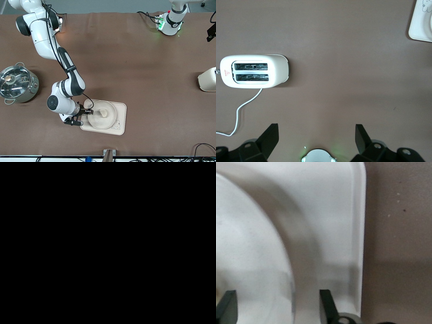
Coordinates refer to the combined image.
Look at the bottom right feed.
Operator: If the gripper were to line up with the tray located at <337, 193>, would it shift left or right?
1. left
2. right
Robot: 2
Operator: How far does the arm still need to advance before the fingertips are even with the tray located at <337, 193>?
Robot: 5 millimeters
